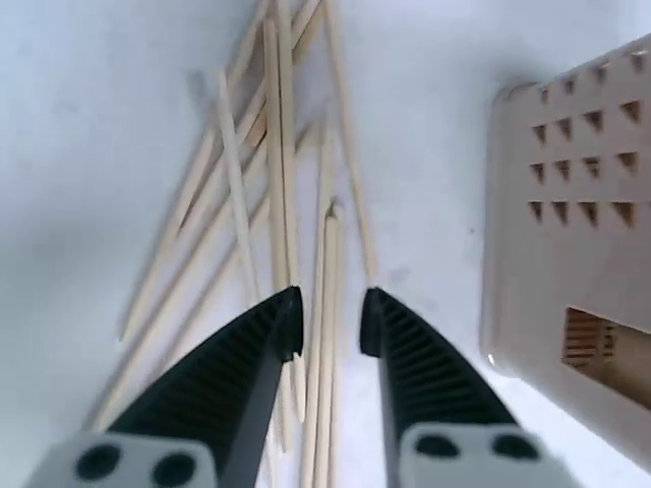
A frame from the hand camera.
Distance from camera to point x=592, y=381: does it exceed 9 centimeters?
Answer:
Yes
